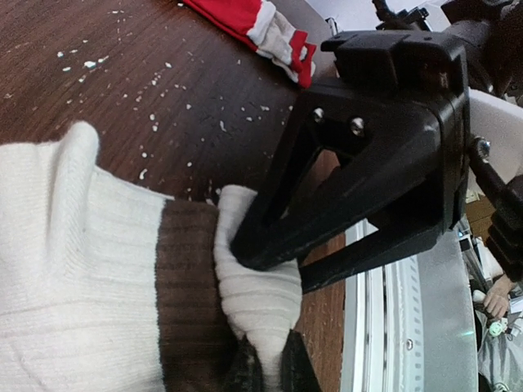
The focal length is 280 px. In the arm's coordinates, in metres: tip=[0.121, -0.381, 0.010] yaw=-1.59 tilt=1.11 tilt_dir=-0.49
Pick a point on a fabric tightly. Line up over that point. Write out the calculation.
Fabric tightly: pixel (265, 370)
Where the gripper would land: (248, 343)
Error right in the picture ~ -0.014 m (measured in the arm's xy plane; from this camera angle, the point appears right of the landing spot)
Error up in the picture ~ -0.007 m
Picture right, in the arm's axes = (cos(yaw), sin(yaw)) = (cos(-1.59), sin(-1.59)) = (-0.019, -1.000)
Picture up, in the arm's axes = (-sin(yaw), cos(yaw)) = (1.000, -0.019)
Move = error right * picture right + error up * picture up = -0.014 * (-0.019, -1.000) + (-0.007) * (1.000, -0.019) = (-0.007, 0.014) m
Target = tip + move = (0.121, -0.381) + (-0.007, 0.014) = (0.114, -0.367) m
Length of the move = sqrt((-0.007)**2 + 0.014**2) = 0.016 m
Lined up before the move (within 0.02 m)? 0.016 < 0.02, so yes
